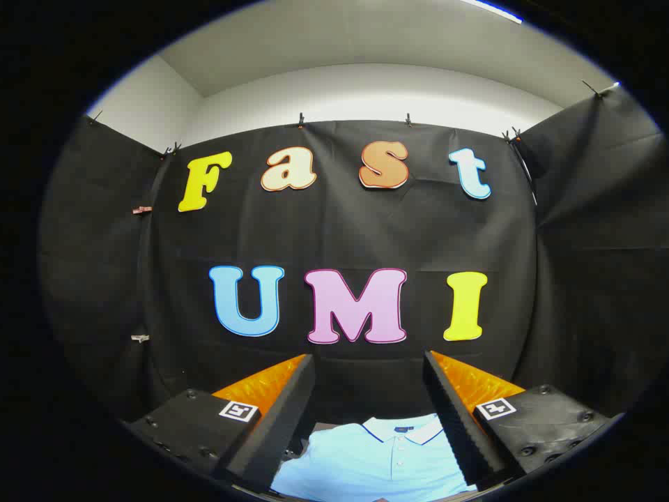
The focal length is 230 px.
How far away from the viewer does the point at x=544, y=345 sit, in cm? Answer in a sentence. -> The camera sees the point at x=544, y=345 at a depth of 51.6 cm.
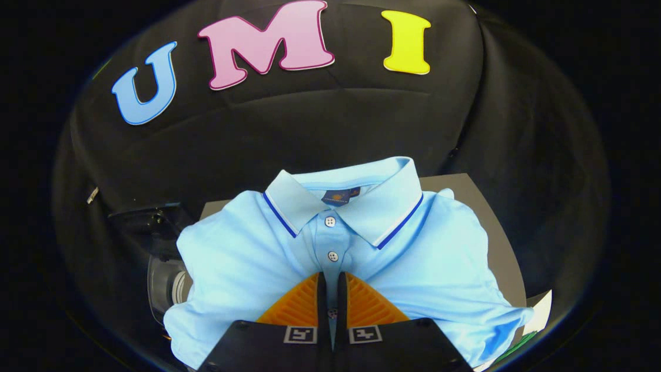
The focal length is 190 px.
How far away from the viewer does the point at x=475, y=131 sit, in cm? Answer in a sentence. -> The camera sees the point at x=475, y=131 at a depth of 56.4 cm.
